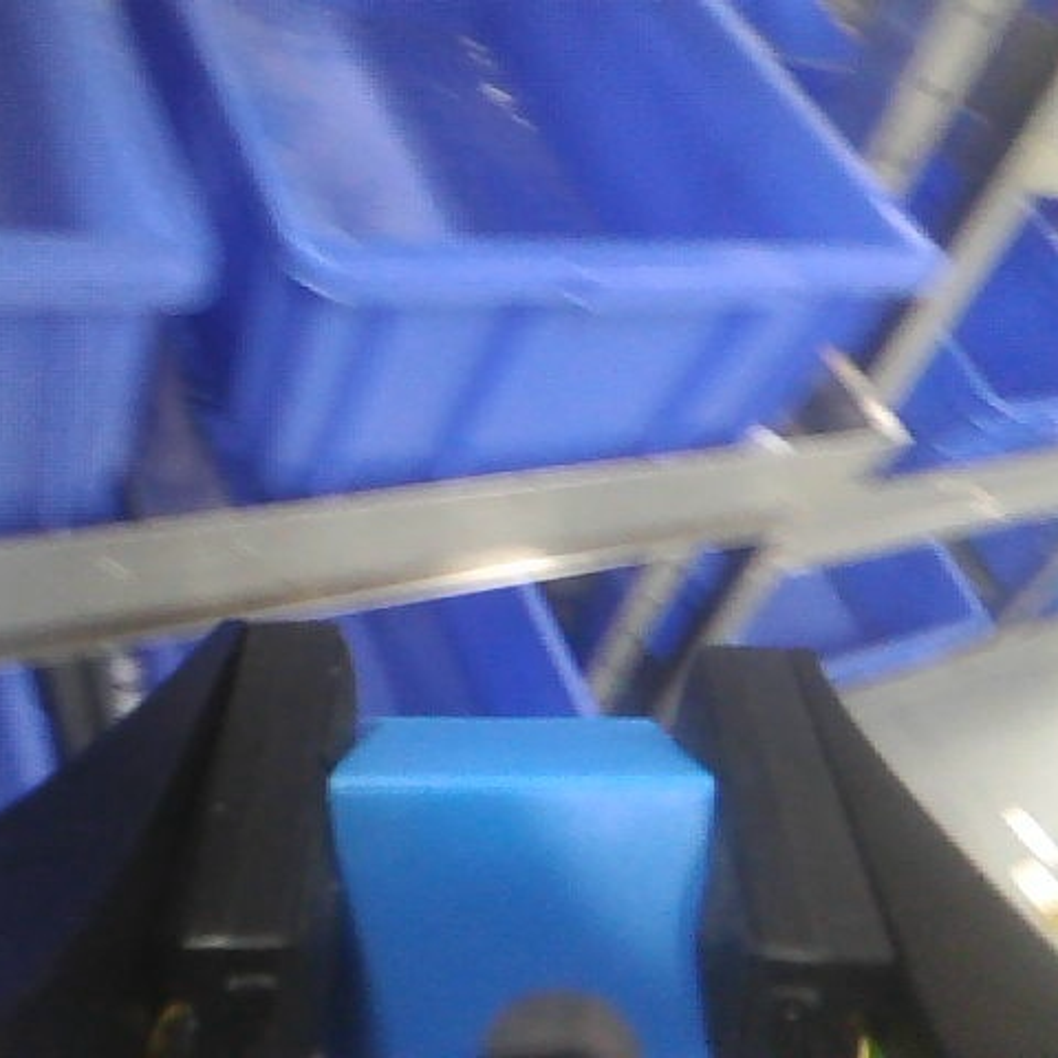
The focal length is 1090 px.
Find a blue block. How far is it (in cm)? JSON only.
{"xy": [523, 858], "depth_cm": 10.0}
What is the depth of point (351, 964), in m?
0.101
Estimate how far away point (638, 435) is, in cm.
64.9
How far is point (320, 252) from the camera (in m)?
0.420
